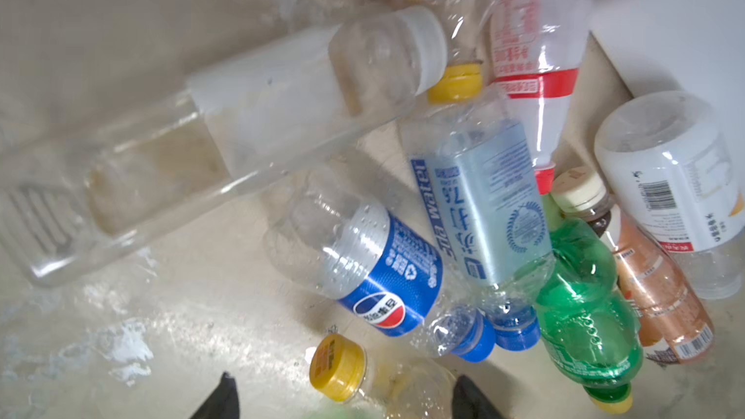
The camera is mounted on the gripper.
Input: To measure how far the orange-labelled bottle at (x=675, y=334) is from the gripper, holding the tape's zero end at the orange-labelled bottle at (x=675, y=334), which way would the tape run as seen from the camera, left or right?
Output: Left
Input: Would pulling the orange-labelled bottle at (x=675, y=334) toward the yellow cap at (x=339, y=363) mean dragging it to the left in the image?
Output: Yes
